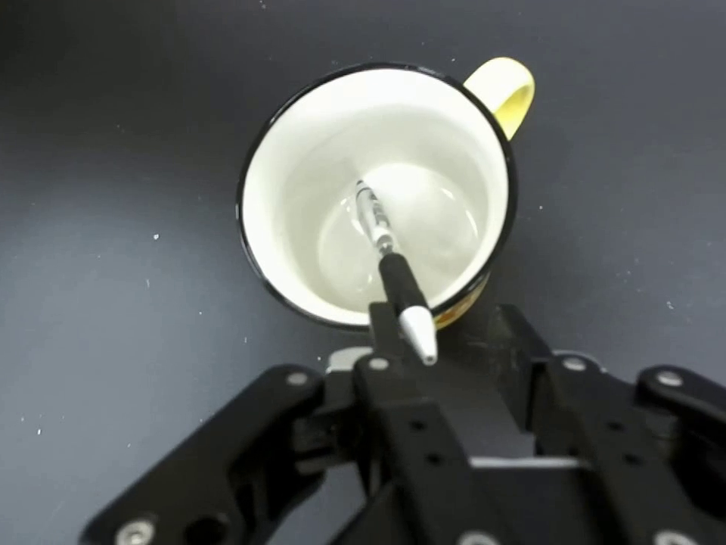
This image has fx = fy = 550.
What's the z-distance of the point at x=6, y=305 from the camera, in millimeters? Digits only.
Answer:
311
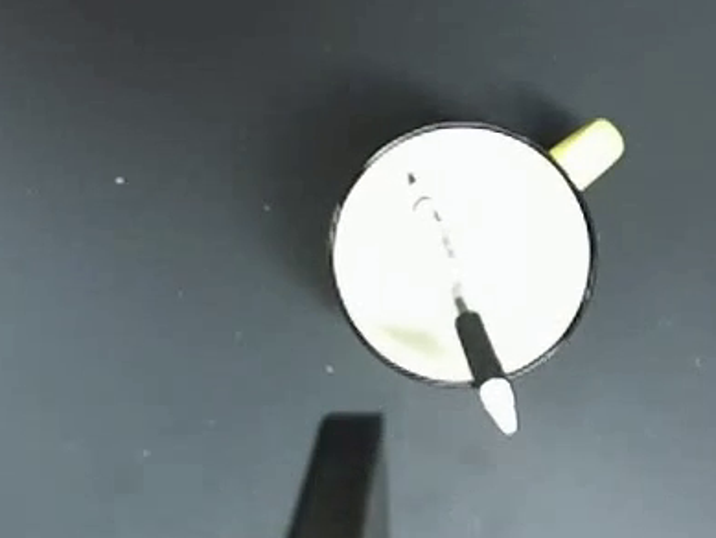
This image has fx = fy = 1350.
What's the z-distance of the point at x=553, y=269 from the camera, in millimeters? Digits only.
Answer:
484
